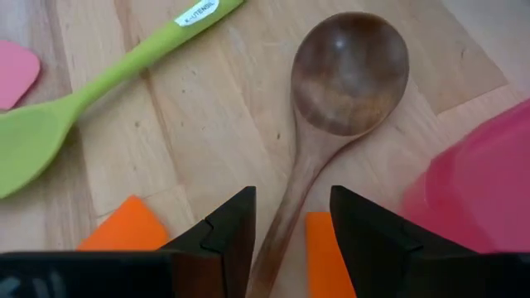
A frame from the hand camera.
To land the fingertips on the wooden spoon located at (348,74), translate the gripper 3.2 cm right, 4.3 cm up and 4.8 cm forward.
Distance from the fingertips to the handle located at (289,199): 2.7 cm.
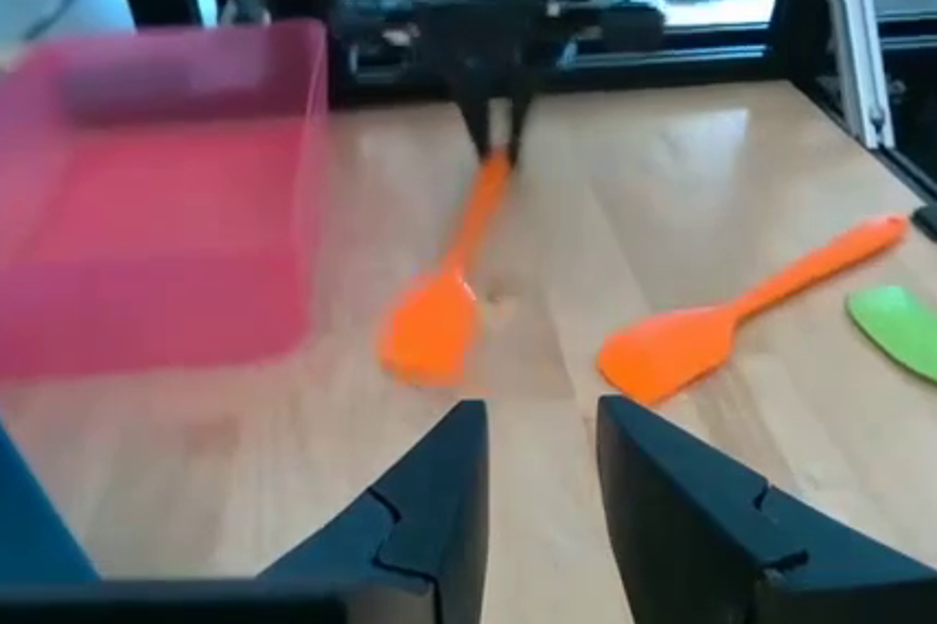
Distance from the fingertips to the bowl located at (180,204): 36.5 cm.
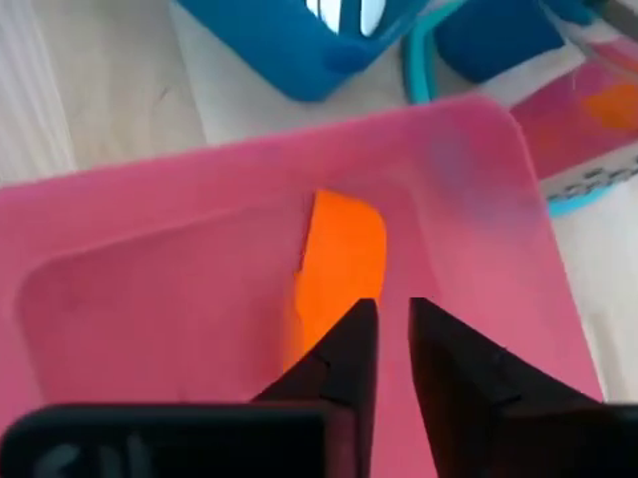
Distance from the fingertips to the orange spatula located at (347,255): 8.1 cm.
